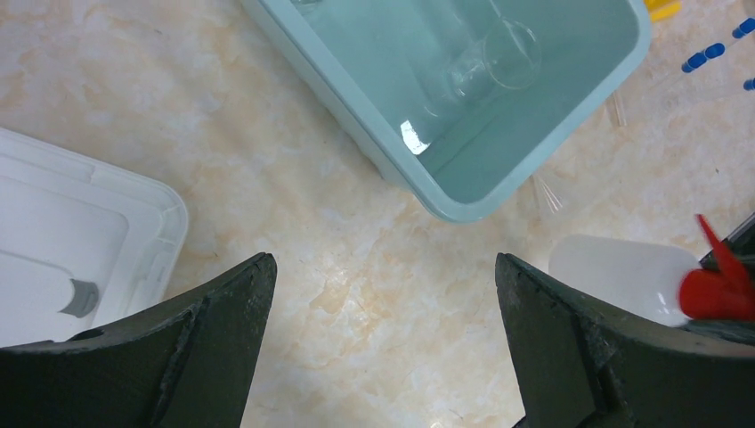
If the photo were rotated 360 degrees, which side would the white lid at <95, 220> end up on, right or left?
Left.
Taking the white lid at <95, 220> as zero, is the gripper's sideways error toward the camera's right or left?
Right.
